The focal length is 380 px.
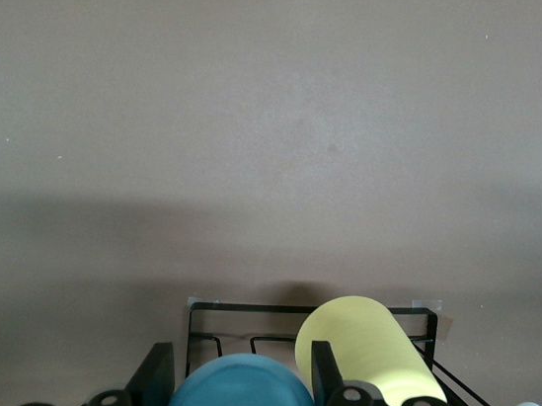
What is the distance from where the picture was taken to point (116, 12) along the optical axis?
11.85 inches

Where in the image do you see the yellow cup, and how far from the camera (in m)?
(367, 349), 0.212 m

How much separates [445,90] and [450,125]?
0.105 feet

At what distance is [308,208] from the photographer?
33.8 centimetres

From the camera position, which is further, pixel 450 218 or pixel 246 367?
pixel 450 218

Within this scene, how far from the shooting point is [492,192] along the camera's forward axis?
36.4 cm

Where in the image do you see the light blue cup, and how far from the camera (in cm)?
(239, 403), 12.2 cm

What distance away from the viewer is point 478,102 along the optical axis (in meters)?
0.354

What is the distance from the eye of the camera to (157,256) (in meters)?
0.322

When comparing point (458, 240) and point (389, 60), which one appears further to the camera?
point (458, 240)

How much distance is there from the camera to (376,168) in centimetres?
34.5

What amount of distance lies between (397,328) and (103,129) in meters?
0.266

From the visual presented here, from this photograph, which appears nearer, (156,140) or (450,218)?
(156,140)

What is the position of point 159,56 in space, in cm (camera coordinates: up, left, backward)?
(11.7, 9.0, -30.9)

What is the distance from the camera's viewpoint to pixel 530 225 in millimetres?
374

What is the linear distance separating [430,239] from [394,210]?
1.84 inches

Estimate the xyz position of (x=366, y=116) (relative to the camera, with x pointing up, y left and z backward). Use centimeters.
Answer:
(7.6, -8.4, -33.9)

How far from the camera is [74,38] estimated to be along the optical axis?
0.298 metres

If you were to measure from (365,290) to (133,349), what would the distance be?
8.41 inches
